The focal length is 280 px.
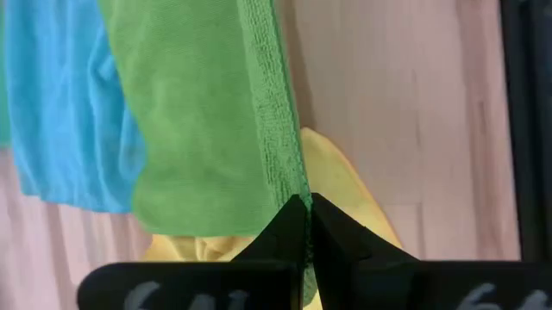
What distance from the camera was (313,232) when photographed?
0.293ft

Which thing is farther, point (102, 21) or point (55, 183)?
point (55, 183)

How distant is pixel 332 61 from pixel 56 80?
13.69 inches

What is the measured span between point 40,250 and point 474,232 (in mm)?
537

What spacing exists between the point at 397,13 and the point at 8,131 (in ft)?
1.593

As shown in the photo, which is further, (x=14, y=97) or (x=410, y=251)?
(x=14, y=97)

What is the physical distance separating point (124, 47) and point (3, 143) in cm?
31.4

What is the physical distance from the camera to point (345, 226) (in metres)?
0.075

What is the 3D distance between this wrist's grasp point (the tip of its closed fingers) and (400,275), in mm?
71

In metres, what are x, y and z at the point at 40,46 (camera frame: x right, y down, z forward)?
(-0.304, -0.142, 0.352)

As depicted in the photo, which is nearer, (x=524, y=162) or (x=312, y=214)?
(x=312, y=214)

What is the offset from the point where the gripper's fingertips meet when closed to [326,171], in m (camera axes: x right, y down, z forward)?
(0.028, -0.008, 0.112)

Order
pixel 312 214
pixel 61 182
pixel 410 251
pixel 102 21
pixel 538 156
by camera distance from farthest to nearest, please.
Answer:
pixel 61 182
pixel 102 21
pixel 410 251
pixel 538 156
pixel 312 214

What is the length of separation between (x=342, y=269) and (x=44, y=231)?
489 millimetres

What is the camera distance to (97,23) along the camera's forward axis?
30.5cm

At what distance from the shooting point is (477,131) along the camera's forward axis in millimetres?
184

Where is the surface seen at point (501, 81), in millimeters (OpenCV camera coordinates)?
(142, -49, 175)

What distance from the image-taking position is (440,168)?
0.638 feet

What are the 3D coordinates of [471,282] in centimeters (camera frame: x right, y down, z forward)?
(2.4, 1.6, 3.5)

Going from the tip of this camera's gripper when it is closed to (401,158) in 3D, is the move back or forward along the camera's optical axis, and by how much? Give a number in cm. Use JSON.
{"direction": "forward", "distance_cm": 9.4}

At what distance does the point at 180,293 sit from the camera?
0.036 m

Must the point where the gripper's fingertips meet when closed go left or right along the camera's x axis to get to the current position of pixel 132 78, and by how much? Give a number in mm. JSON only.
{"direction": "left", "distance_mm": 142}

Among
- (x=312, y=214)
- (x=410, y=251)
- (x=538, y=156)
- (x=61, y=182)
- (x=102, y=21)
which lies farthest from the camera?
(x=61, y=182)

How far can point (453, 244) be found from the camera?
197mm

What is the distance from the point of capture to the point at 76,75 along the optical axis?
330mm

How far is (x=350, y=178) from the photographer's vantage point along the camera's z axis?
0.710 ft

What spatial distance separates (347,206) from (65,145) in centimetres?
35.9
